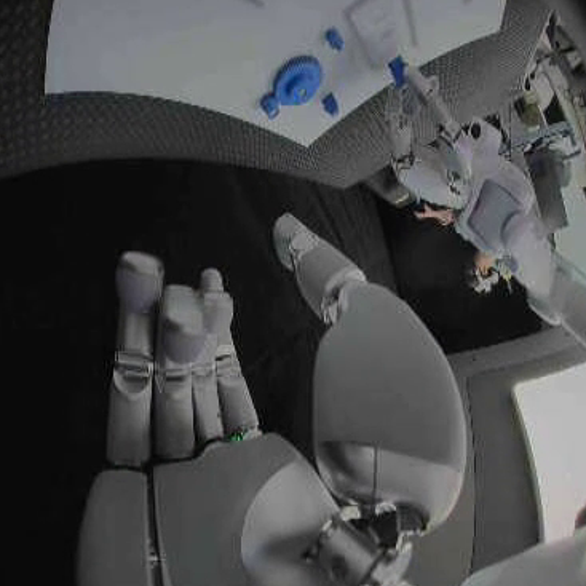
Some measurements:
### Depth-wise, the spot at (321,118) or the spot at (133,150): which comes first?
That would be the spot at (133,150).

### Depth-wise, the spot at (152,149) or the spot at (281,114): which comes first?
That would be the spot at (152,149).

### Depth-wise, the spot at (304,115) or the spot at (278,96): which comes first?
That would be the spot at (278,96).

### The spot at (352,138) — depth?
About 43 cm.

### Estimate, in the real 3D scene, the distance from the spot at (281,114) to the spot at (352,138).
Roughly 22 cm in a straight line.

